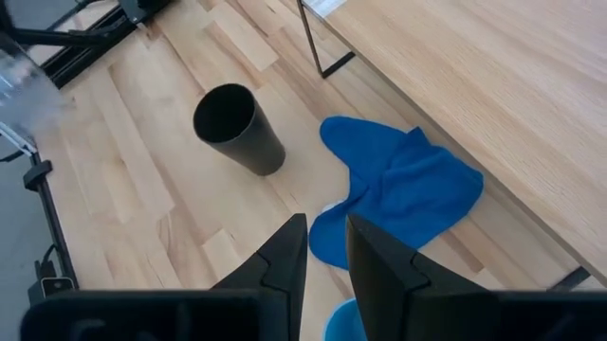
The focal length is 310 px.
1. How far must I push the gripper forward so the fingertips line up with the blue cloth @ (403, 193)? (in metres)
0.241
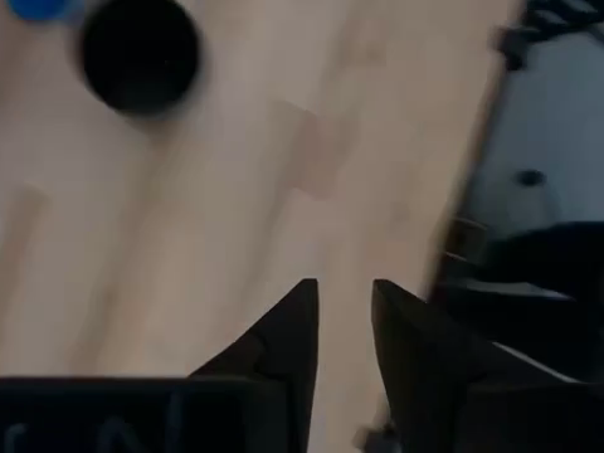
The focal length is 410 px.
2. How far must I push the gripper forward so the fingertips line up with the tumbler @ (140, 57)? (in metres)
0.175
